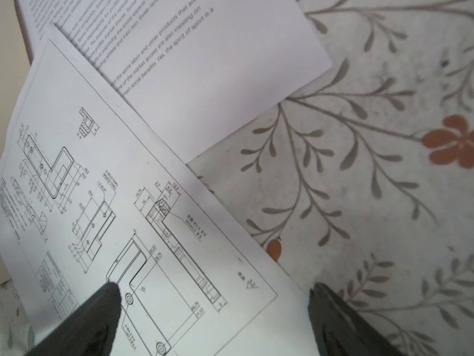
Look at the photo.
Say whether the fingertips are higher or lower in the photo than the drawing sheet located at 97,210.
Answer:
Lower.
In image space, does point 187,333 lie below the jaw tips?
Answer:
Yes.
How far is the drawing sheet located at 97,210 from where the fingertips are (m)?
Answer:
Approx. 0.112m.
